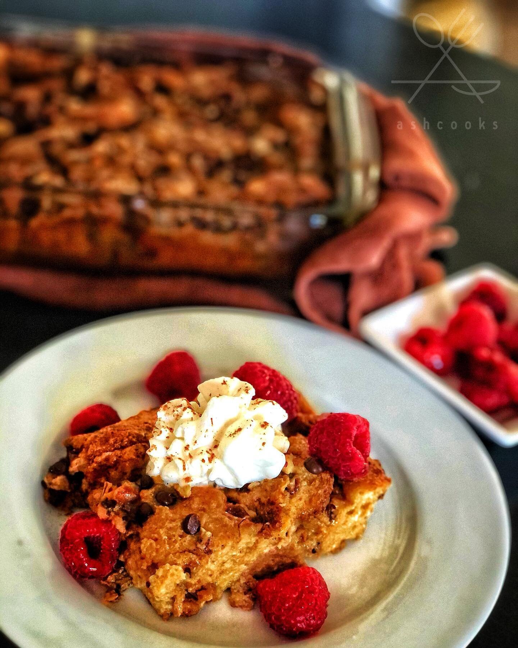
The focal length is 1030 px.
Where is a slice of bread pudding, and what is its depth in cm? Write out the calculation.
Pixel: (208, 517)
Edges: (45, 496), (366, 522)
Apparent span = sqrt((366 - 45)**2 + (522 - 496)**2) = 322 px
Actual span ~ 9.8 cm
Distance from the camera = focal length * actual span / apparent span = 1030 * 9.8 / 322 = 31.3 cm
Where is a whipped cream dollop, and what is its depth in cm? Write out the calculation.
Pixel: (218, 437)
Edges: (148, 450), (280, 427)
Apparent span = sqrt((280 - 148)**2 + (450 - 427)**2) = 134 px
Actual span ~ 4.0 cm
Distance from the camera = focal length * actual span / apparent span = 1030 * 4.0 / 134 = 30.7 cm
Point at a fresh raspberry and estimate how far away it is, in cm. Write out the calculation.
Pixel: (294, 601)
Edges: (258, 598), (327, 603)
Apparent span = sqrt((327 - 258)**2 + (603 - 598)**2) = 69 px
Actual span ~ 2.1 cm
Distance from the camera = focal length * actual span / apparent span = 1030 * 2.1 / 69 = 31.3 cm
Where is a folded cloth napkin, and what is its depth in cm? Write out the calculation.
Pixel: (384, 230)
Edges: (335, 329), (427, 139)
Apparent span = sqrt((427 - 335)**2 + (329 - 139)**2) = 211 px
Actual span ~ 9.2 cm
Distance from the camera = focal length * actual span / apparent span = 1030 * 9.2 / 211 = 44.9 cm
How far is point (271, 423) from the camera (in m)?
0.307
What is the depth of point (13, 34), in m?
0.509
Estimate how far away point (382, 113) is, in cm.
49.2
